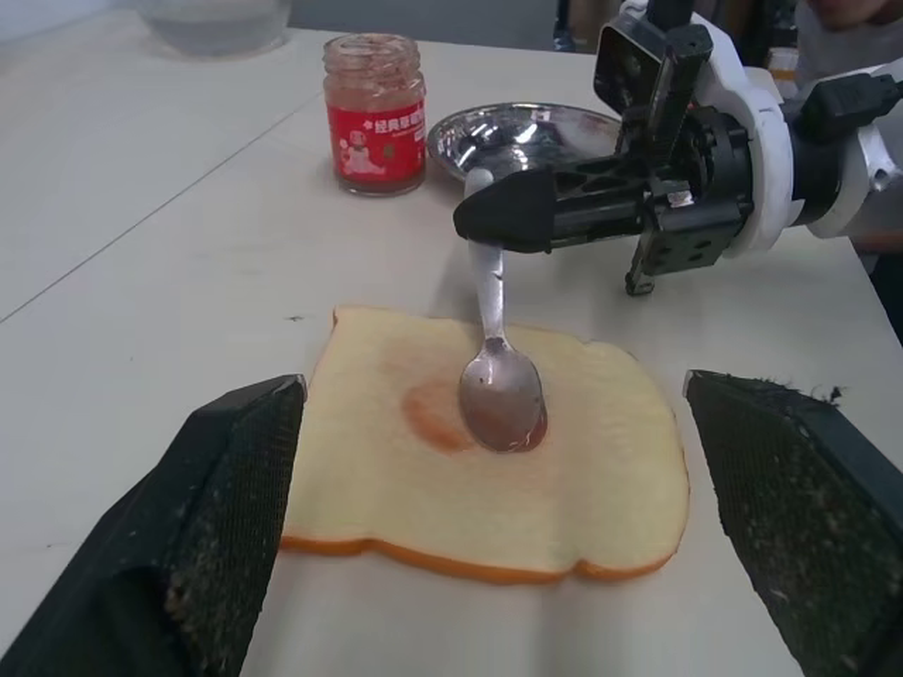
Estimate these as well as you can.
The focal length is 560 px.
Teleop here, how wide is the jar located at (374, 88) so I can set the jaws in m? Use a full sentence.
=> The width across the jar located at (374, 88) works out to 0.055 metres.
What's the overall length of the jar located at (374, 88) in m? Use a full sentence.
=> The actual length of the jar located at (374, 88) is close to 0.090 metres.
